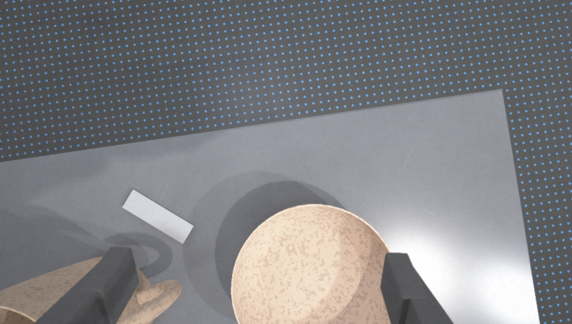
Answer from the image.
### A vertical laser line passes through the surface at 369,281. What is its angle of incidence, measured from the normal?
48°

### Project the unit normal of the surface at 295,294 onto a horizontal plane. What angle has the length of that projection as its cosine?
90°

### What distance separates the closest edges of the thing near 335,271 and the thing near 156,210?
0.054 meters

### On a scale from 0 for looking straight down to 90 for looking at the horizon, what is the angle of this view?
1°

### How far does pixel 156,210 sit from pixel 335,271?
0.160 meters

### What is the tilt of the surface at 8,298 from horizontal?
90°

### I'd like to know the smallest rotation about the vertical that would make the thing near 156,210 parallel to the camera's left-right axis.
31°

